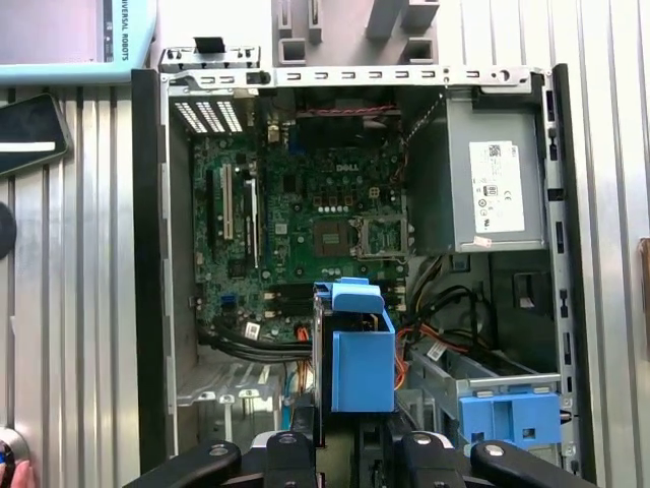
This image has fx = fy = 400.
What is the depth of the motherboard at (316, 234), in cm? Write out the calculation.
Real size ≈ 24.3 cm
Endpoints: (195, 237), (408, 232)
Size in the image = sqrt((408 - 195)^2 + (237 - 232)^2) = 213 px
Distance from the camera = focal length * real size / size in the image = 400 * 24.3 / 213 = 45.6 cm
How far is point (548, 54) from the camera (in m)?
0.516
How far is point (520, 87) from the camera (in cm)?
33.4
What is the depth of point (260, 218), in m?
0.402
